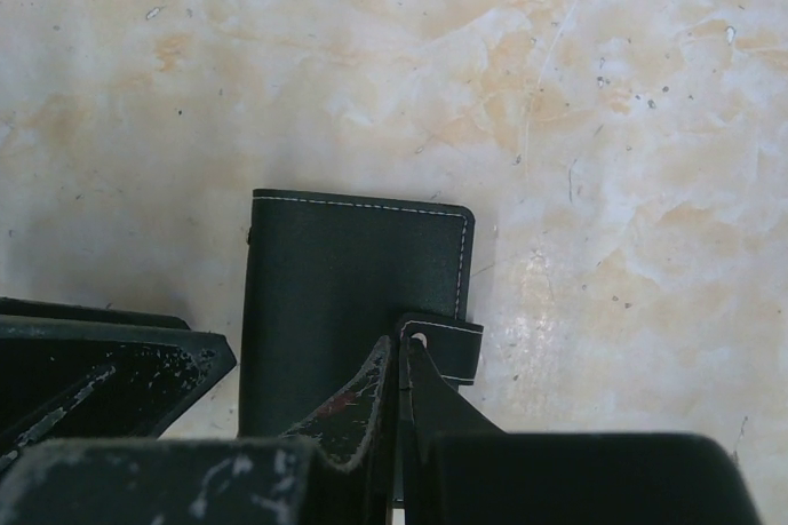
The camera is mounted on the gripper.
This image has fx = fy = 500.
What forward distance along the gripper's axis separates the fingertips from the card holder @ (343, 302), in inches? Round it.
1 in
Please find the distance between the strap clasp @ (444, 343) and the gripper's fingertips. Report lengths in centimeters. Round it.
3 cm
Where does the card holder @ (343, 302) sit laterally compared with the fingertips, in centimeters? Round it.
left: 2 cm
